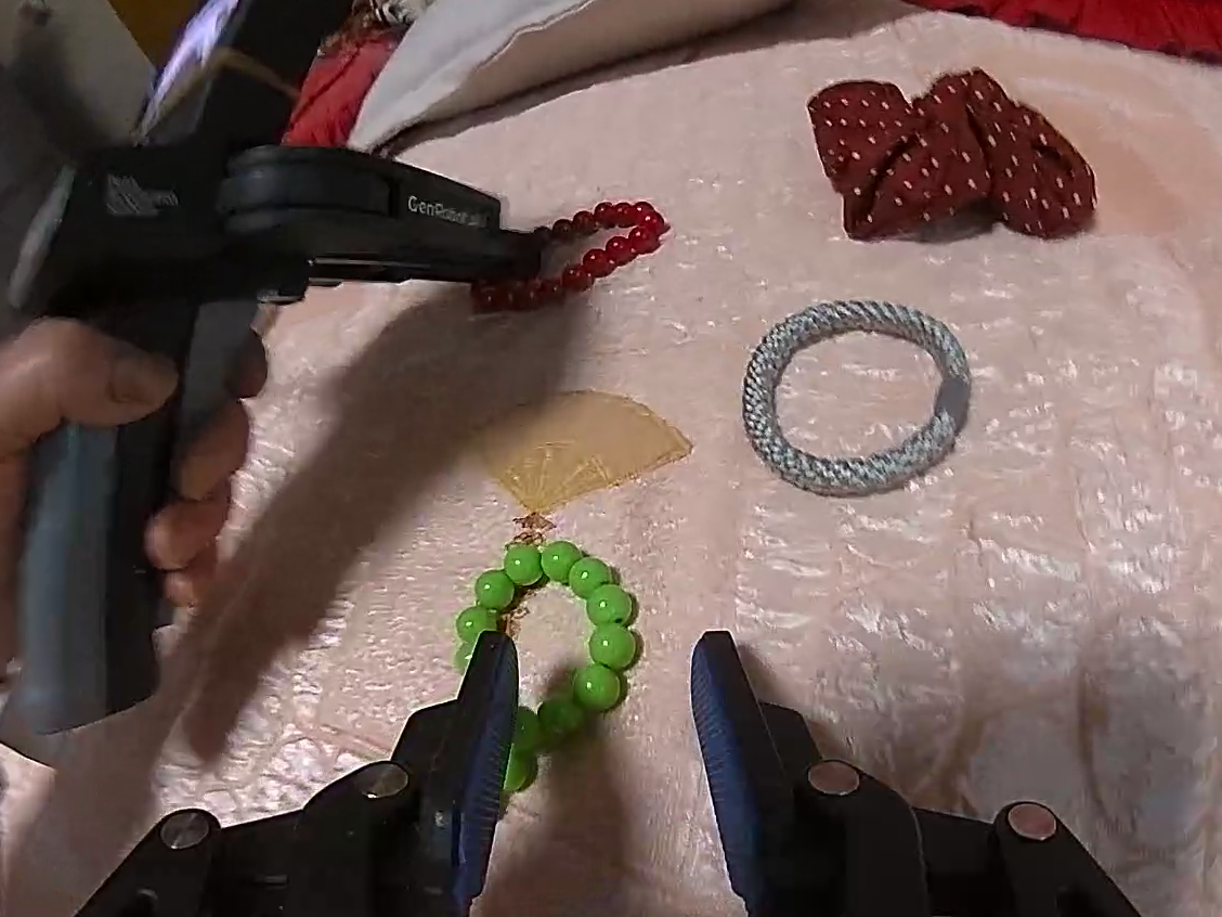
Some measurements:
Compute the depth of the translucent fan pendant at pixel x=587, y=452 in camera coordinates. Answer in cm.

17.7 cm

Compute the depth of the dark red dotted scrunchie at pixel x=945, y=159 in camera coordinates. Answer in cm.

16.0 cm

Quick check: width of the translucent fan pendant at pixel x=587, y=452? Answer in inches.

1.9 in

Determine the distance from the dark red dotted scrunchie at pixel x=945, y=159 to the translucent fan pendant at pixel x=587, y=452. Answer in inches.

5.4 in

